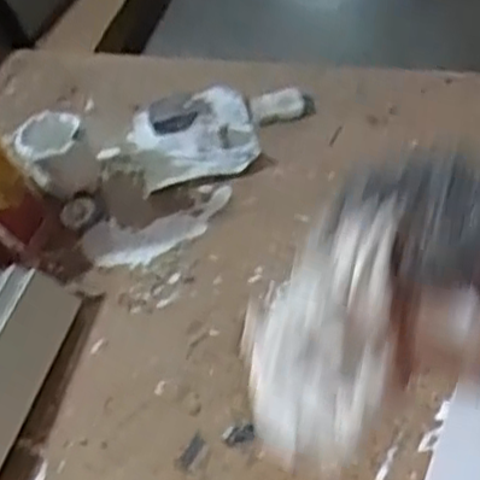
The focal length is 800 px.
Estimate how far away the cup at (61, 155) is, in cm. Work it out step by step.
Opposite edges: (38, 112), (71, 197)
Actual size across the view: about 8.8 cm
Size in pixels = sqrt((71 - 38)^2 + (197 - 112)^2) = 91 px
Distance = focal length * actual size / size in pixels = 800 * 8.8 / 91 = 77.4 cm
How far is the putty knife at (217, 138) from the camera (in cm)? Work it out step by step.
Opposite edges: (128, 143), (307, 99)
Actual size across the view: about 19.2 cm
Size in pixels = sqrt((307 - 128)^2 + (143 - 99)^2) = 184 px
Distance = focal length * actual size / size in pixels = 800 * 19.2 / 184 = 83.5 cm
